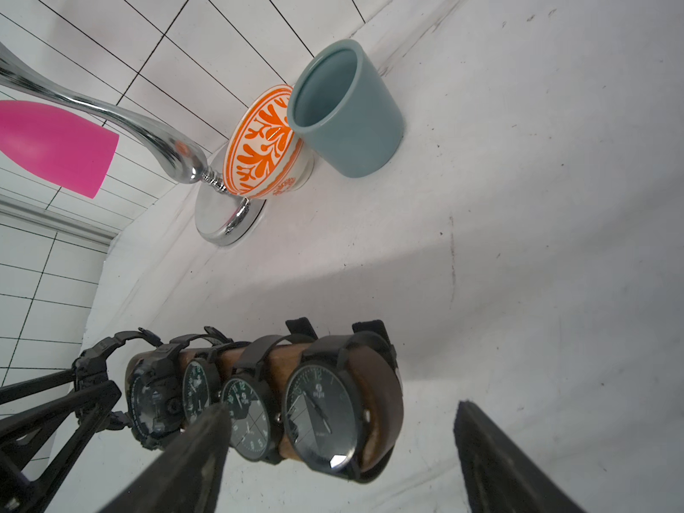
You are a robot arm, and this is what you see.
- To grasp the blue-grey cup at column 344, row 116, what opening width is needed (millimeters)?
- 74 mm
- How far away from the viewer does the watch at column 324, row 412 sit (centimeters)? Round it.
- 12 cm
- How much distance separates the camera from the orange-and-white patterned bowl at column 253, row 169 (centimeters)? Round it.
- 33 cm
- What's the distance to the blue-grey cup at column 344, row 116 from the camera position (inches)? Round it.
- 8 in
